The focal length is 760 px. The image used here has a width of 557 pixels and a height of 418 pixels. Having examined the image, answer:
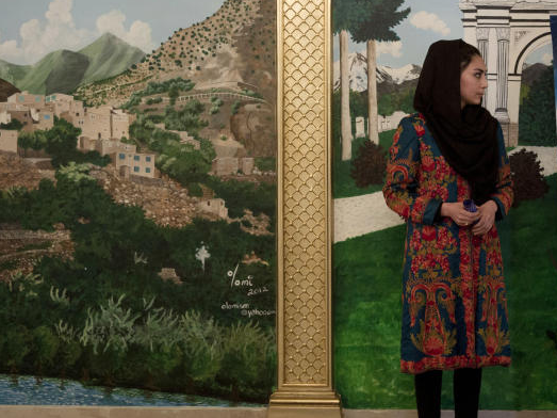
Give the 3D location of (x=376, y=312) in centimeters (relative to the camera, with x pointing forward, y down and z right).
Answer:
(360, 48, 46)

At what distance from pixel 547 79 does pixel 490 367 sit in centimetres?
136

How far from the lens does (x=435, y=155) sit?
3.02m

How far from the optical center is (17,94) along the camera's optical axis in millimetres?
3705

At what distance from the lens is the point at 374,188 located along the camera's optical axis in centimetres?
356

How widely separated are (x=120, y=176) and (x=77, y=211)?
266mm

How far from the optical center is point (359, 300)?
361cm

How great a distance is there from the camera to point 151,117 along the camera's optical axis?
3661 mm

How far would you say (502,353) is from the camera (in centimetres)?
305

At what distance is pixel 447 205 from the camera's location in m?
2.94

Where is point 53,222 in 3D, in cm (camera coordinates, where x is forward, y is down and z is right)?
(370, 6, -107)

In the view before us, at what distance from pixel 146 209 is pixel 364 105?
3.76ft

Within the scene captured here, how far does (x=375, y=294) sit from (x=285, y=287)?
16.6 inches

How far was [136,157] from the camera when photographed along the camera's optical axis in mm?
3664

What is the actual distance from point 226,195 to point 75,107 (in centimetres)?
84

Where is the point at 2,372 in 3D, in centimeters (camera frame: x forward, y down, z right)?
(375, 77, -131)

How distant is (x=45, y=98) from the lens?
145 inches

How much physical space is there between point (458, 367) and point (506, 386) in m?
0.66
